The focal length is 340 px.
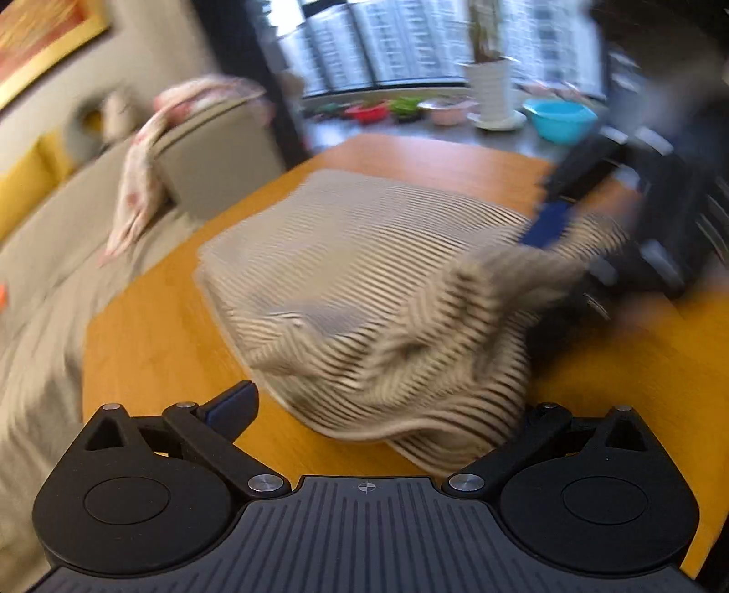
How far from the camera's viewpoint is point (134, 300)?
1.096ft

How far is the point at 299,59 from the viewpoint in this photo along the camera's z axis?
2926 mm

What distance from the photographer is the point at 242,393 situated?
123 millimetres

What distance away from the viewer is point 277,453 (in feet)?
0.54

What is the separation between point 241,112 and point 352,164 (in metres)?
0.42

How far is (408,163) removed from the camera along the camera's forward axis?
377 millimetres

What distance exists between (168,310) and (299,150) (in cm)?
123.9

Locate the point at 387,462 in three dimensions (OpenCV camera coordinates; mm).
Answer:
(11, 75, 147)

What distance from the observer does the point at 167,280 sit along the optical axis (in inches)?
13.41

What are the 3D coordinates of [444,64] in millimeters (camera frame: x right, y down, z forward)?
(602, -1792, 2068)

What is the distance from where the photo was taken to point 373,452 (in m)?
0.15

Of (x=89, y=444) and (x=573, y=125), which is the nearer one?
(x=89, y=444)

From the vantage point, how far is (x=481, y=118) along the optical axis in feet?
5.51

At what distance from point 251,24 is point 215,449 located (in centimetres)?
143.7

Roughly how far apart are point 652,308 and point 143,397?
14.19 inches

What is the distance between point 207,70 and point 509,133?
1.60 meters

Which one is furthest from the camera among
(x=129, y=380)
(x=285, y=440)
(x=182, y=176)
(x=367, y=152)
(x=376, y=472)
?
(x=182, y=176)

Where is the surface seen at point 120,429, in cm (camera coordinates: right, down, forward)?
(-6.6, 3.4, 7.0)

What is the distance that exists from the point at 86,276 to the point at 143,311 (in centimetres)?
60.6

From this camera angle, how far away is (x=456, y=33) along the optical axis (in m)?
1.80

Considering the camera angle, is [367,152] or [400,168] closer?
[400,168]

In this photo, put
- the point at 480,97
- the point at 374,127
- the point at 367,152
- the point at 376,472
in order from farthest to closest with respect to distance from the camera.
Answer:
the point at 374,127, the point at 480,97, the point at 367,152, the point at 376,472
